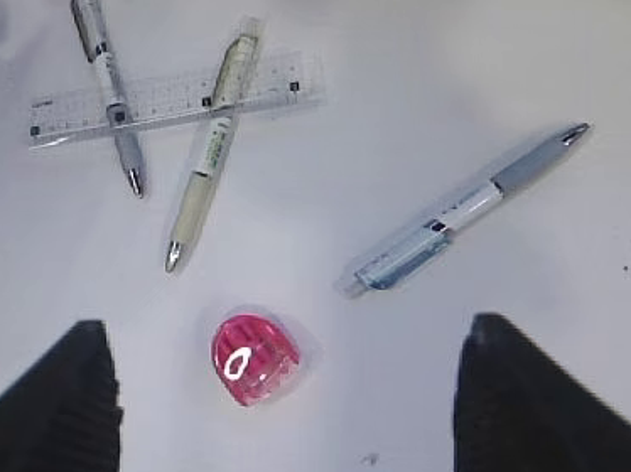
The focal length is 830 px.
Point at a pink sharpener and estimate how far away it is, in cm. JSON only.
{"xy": [253, 354], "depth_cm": 40.4}
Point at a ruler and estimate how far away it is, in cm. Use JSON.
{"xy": [282, 85], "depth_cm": 45.4}
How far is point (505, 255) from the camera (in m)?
0.412
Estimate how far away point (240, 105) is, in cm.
45.5
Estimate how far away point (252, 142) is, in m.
0.454
